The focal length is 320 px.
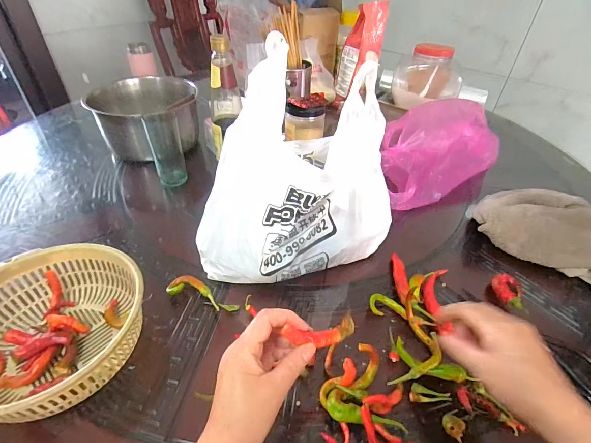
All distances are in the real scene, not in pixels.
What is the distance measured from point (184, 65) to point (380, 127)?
1660mm

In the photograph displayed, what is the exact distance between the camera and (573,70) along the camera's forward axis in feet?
3.467

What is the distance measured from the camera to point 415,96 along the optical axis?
857mm

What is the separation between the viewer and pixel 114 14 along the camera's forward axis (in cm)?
172.1

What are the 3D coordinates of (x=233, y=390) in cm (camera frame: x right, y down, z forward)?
(-4.8, 13.0, 25.0)

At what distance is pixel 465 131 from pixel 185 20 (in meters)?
1.597

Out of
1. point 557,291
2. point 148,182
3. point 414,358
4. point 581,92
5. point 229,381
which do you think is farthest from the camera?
point 581,92

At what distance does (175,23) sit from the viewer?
1.631 meters

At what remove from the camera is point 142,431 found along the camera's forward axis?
33.1cm

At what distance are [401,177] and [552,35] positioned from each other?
2.865 feet

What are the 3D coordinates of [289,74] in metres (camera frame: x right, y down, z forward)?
(-0.014, -0.335, 0.738)

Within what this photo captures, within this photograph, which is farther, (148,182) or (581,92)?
(581,92)

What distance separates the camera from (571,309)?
455 mm

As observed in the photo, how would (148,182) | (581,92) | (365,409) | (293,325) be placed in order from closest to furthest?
(293,325), (365,409), (148,182), (581,92)

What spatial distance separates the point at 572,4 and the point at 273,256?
1.225m

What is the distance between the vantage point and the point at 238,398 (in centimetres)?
24.7

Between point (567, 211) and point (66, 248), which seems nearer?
point (66, 248)

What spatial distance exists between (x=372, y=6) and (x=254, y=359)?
0.946m

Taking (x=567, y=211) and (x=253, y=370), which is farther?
(x=567, y=211)

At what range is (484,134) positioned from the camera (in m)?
0.692

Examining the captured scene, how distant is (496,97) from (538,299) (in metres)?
0.997

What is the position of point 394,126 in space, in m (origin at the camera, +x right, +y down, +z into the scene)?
(0.201, -0.193, 0.656)

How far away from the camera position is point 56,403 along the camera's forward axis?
30.2 cm
